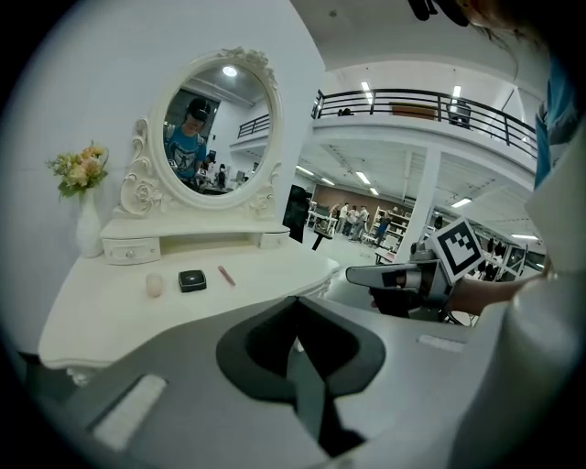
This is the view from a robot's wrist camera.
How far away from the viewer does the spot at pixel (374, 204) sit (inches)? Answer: Approx. 191.8 inches
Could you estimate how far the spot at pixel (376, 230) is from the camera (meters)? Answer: Approx. 4.886 meters
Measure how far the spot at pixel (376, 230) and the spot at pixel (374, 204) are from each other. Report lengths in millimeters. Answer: Approx. 1001 millimeters
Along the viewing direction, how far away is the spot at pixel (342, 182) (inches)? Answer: Approx. 180.8 inches
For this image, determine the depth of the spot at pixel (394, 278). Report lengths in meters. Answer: Approx. 0.161 meters
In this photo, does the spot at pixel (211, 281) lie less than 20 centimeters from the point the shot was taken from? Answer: No
